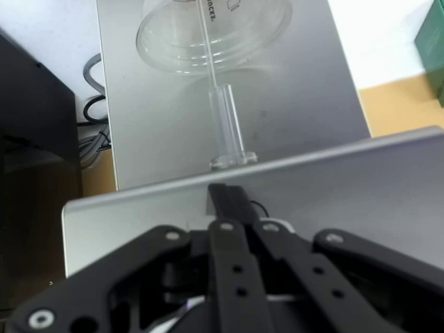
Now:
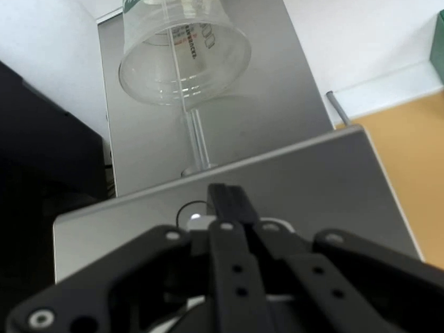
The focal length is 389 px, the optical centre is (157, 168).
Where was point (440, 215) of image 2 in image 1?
hidden
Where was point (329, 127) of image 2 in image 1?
[360, 114]
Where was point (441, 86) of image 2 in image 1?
[421, 70]
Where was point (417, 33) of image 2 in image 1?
[410, 14]
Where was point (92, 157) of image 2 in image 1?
[64, 115]
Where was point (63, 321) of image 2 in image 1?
on the gripper
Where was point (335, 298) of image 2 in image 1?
on the gripper
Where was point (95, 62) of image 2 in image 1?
[80, 9]
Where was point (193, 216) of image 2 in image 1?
hidden
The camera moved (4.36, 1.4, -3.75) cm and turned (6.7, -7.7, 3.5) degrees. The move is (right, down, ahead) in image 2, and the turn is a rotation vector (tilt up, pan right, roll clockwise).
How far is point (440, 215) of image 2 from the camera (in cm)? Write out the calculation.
Match in image 1: hidden, so can't triangulate
Estimated depth ≈ 54.2 cm
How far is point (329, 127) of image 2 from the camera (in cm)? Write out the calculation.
Match in image 1: (360, 114)
Lens distortion: small
Without the rotation = (360, 114) rotated by (-6.7, 7.7, -3.5) degrees = (426, 142)
Disparity in x = 426 - 329 = 97 px
Pixels from centre = 426 - 157 = 269 px
Depth = (focal length * move right - pixels from centre * move ahead) / disparity = (389 * 4.36 - 269 * (-3.75)) / 97 = (1696.04 - (-1008.75)) / 97 = 2704.79 / 97 = 27.9 cm
